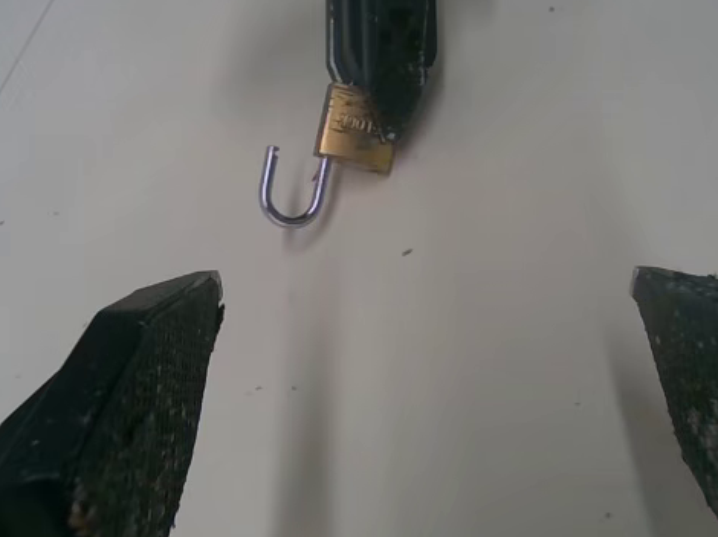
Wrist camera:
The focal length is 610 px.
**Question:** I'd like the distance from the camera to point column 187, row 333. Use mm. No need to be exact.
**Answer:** 89 millimetres.

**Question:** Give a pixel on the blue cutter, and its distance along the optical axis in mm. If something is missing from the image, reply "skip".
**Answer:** skip

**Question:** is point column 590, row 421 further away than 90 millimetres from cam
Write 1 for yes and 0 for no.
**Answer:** 1

